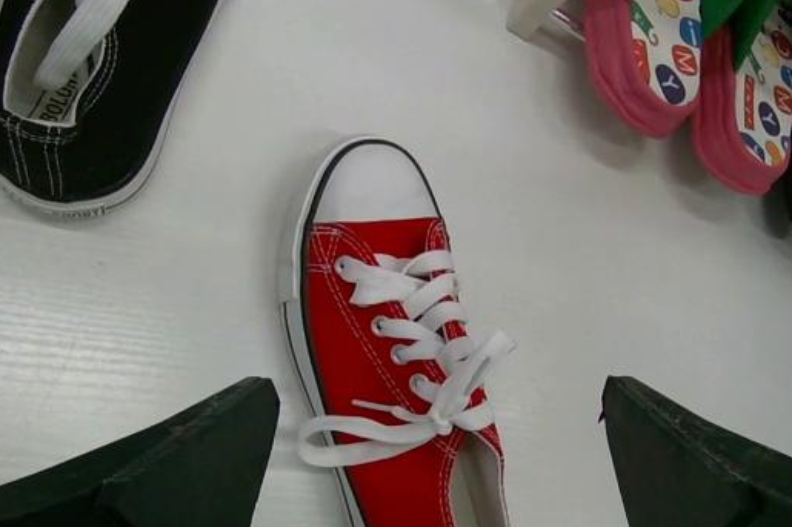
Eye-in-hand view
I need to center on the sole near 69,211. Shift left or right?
Left!
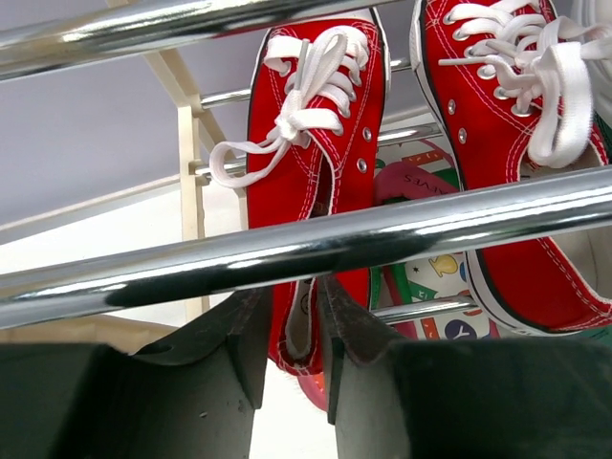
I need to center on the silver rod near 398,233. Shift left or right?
Right!
